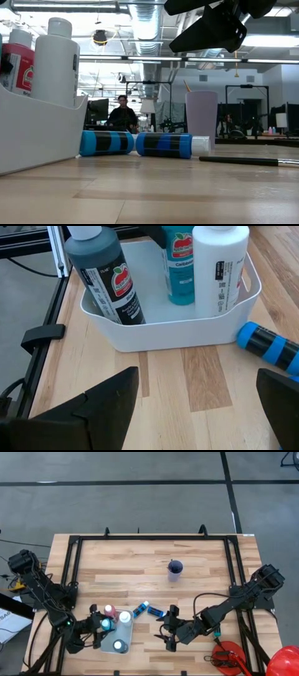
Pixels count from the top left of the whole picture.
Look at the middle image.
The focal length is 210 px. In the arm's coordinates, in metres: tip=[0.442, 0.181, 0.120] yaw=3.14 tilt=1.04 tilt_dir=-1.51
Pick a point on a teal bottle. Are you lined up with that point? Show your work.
Teal bottle: pixel (179, 266)
Spot straight below the gripper: (204, 441)
Gap right in the image ~ -0.016 m
Gap up in the image ~ 0.183 m
Image right, in the arm's axes = (cos(yaw), sin(yaw)) = (cos(3.14), sin(3.14)) = (-1.000, 0.002)
Image up, in the arm's axes = (-sin(yaw), cos(yaw)) = (-0.002, -1.000)
Move = gap right * image right + gap up * image up = -0.016 * (-1.000, 0.002) + 0.183 * (-0.002, -1.000) = (0.016, -0.183) m
New position = tip + move = (0.442, 0.181) + (0.016, -0.183) = (0.458, -0.002) m
Length of the move = sqrt(0.016**2 + (-0.183)**2) = 0.184 m
Lined up (within 0.02 m)? 0.184 >= 0.02, so no
